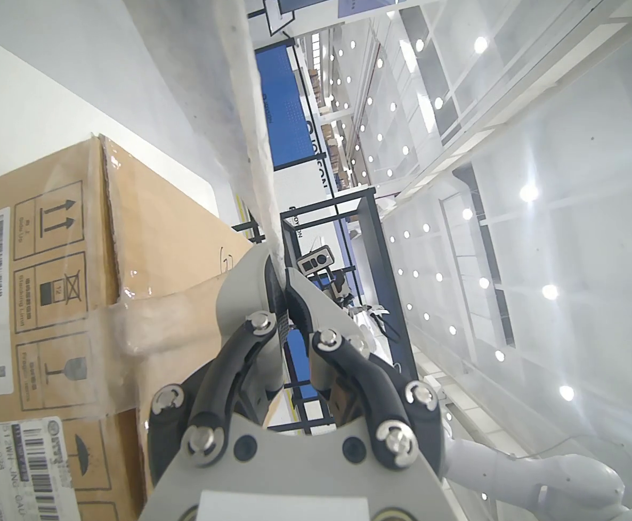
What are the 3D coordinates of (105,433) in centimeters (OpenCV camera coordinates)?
(-9.5, 7.8, 10.1)

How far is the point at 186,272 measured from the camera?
0.174 metres

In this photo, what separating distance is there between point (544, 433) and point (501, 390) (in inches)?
36.68

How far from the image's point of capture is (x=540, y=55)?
3210 mm

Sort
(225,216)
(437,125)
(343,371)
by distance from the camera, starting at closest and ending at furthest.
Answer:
(343,371) < (225,216) < (437,125)

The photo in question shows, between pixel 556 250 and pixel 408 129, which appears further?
pixel 408 129

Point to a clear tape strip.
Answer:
(252,143)

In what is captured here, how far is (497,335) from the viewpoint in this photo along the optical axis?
4.827 m

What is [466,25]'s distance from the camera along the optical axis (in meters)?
3.778

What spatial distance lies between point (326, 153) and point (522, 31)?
10.522 feet

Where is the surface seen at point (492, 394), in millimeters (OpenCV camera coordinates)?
(3534, 2668, 5011)

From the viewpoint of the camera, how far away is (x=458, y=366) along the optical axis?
554.4cm

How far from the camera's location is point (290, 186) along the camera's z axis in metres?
3.099

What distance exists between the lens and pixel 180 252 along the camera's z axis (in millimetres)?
174

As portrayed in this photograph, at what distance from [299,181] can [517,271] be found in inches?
158.27

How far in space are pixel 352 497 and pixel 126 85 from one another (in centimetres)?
208.4

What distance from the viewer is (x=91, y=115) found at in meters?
0.318

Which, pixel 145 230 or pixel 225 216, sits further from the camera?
pixel 225 216
